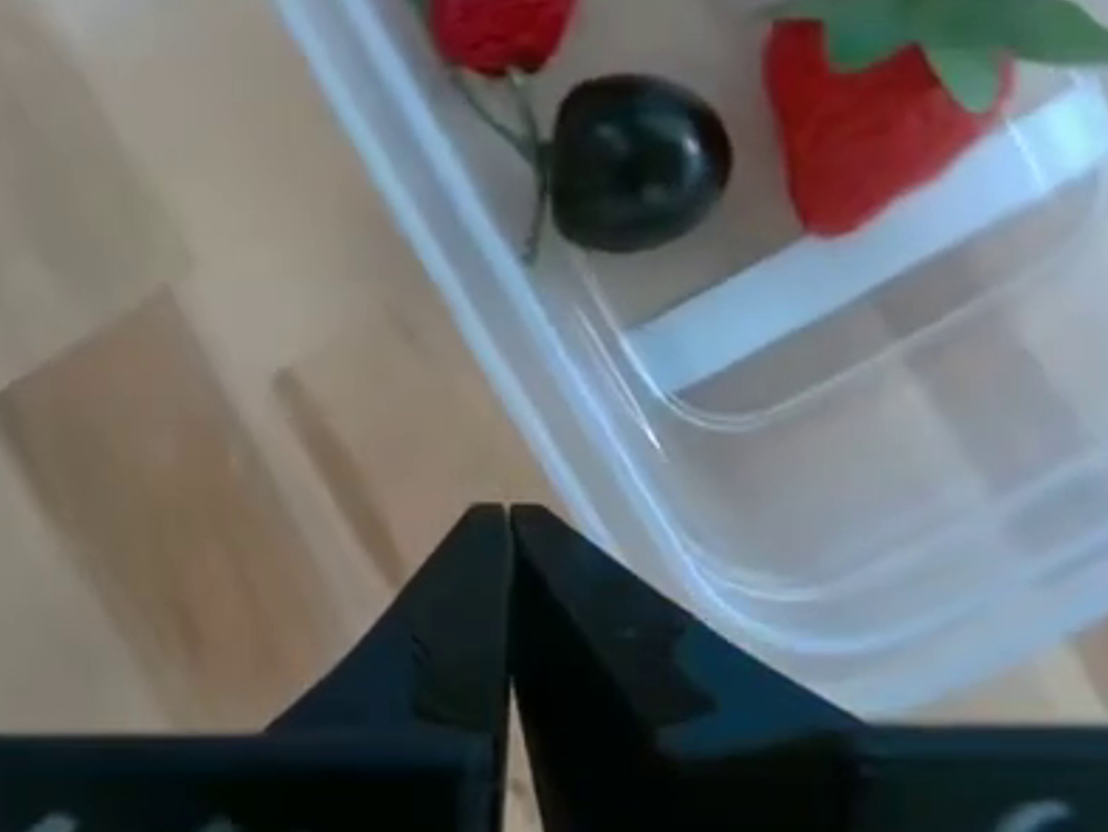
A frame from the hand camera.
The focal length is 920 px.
> Picture this frame reflected across its horizontal center line. On which side of the strawberry at (895, 108), left or right, does the dark berry land?
Left
> If the image is given a quarter turn clockwise, would the dark berry end up below or above the strawberry at (895, 108)?
Above
